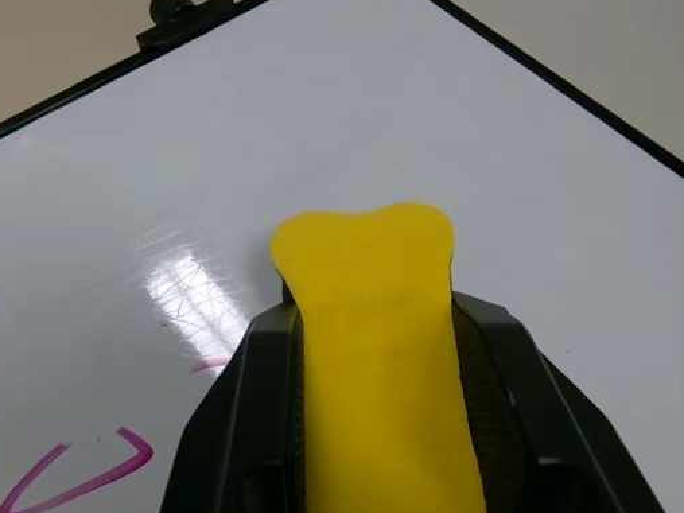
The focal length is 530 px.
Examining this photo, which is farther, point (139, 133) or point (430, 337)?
point (139, 133)

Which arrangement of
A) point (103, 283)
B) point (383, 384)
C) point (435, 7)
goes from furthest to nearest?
point (435, 7) → point (103, 283) → point (383, 384)

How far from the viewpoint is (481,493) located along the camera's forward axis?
0.076m

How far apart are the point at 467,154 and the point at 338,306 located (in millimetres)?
65

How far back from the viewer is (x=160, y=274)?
4.79 inches

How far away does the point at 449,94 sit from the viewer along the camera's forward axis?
0.148 meters

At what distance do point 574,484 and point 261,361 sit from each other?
43mm

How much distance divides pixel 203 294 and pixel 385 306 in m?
0.047

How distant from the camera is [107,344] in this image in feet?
0.371

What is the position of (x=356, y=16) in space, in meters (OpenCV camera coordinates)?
(0.004, -0.073, 0.163)

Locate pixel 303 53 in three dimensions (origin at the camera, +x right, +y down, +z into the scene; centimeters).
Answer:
(-1.1, -5.9, 15.6)

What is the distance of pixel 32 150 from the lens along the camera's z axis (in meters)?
0.135

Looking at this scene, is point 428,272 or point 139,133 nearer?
point 428,272

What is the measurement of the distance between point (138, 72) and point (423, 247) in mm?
101

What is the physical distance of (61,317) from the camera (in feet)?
0.378

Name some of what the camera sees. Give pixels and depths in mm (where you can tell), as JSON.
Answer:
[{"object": "short pink trace", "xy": [210, 365]}, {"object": "purple-pink V-like stroke", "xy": [116, 473], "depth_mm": 101}]

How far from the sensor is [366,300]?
0.095m

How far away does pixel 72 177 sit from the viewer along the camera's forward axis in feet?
0.433
